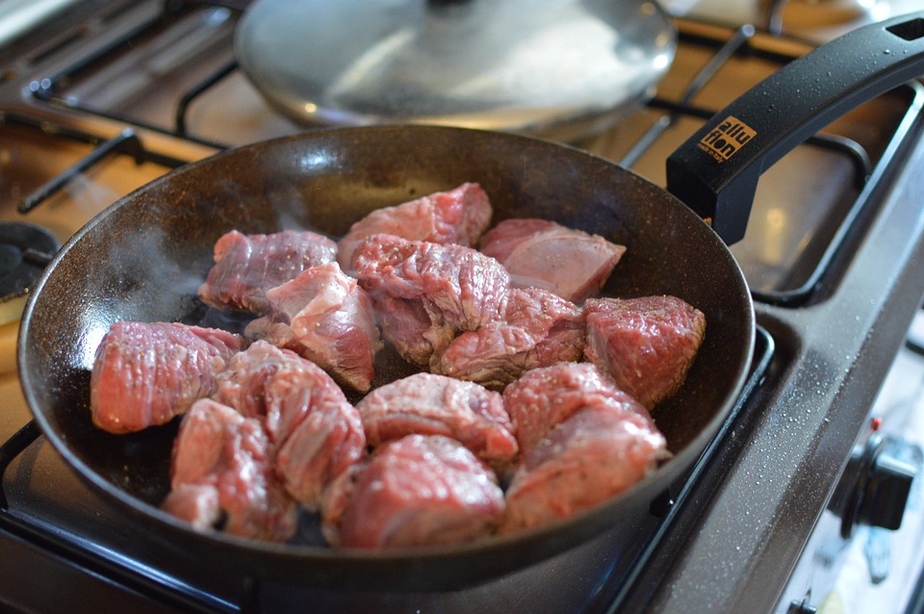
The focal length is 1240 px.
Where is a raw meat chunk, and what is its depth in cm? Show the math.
Pixel: (414, 497)
Edge pixels: (321, 510), (497, 485)
Size in pixels = sqrt((497 - 321)**2 + (510 - 485)**2) = 178 px
Actual size ~ 6.2 cm
Depth = focal length * actual size / size in pixels = 1240 * 6.2 / 178 = 43.2 cm
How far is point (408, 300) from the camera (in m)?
0.547
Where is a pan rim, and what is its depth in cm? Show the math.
Pixel: (370, 557)
Edge pixels: (23, 384), (733, 401)
Size in pixels = sqrt((733 - 23)**2 + (401 - 384)**2) = 710 px
Actual size ~ 23.5 cm
Depth = focal length * actual size / size in pixels = 1240 * 23.5 / 710 = 41.0 cm
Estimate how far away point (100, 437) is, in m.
0.491
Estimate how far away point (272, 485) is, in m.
0.454
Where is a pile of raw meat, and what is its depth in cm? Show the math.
Pixel: (432, 428)
Edge pixels: (90, 404), (692, 356)
Size in pixels = sqrt((692 - 90)**2 + (404 - 356)**2) = 604 px
Actual size ~ 24.1 cm
Depth = focal length * actual size / size in pixels = 1240 * 24.1 / 604 = 49.5 cm
